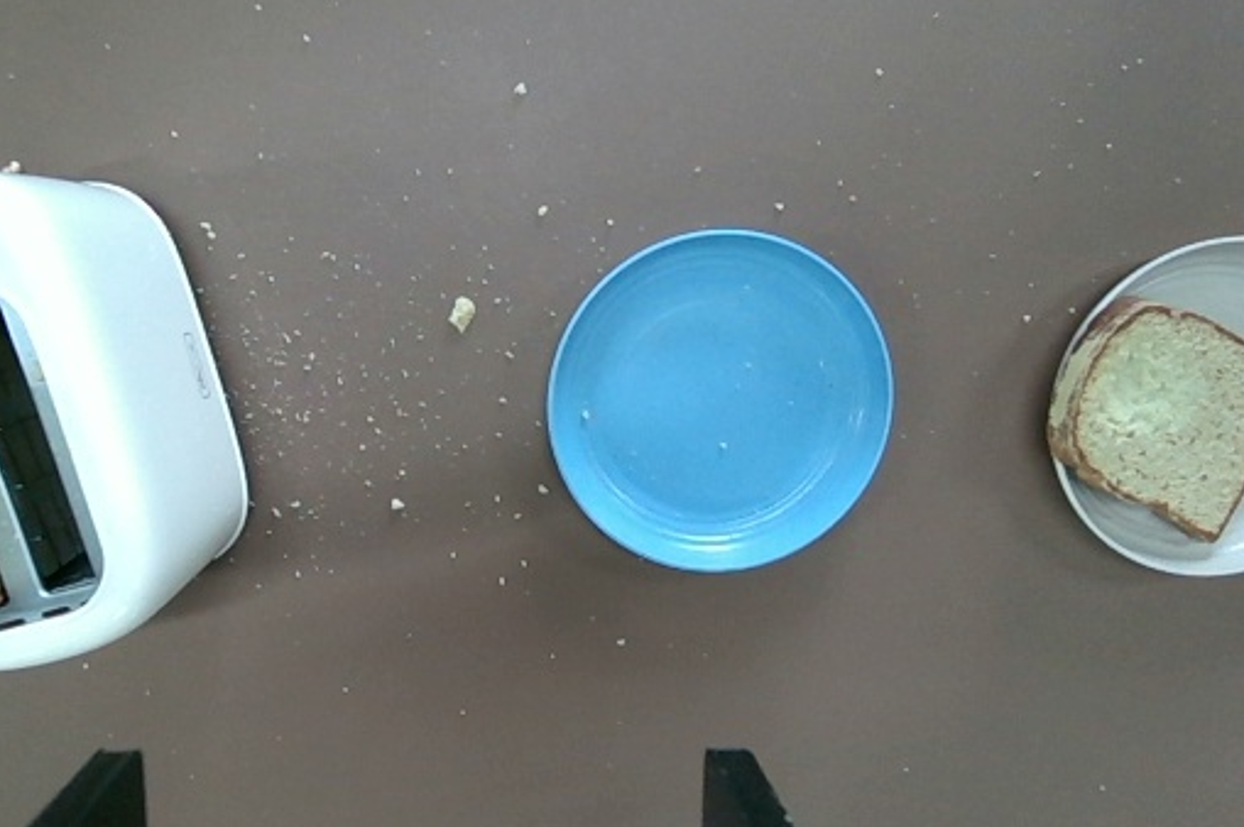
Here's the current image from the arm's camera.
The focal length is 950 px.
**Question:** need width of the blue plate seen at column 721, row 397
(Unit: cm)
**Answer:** 19.8 cm

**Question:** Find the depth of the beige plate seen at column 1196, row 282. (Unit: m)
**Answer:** 0.545 m

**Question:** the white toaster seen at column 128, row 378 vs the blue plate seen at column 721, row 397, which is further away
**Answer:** the blue plate

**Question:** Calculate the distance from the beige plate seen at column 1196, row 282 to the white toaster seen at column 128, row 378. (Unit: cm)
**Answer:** 58.8 cm

